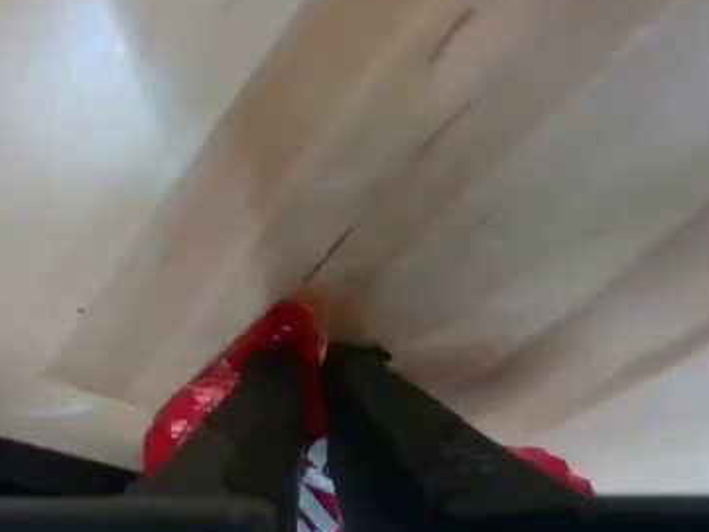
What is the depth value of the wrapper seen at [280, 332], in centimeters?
9.6 centimeters
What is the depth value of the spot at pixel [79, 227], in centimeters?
7.8 centimeters
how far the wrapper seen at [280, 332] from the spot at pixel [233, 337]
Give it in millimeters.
9 millimeters
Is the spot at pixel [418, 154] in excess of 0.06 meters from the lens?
yes
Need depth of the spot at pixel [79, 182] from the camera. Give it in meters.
0.073 meters
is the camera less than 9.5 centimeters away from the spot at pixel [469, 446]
yes
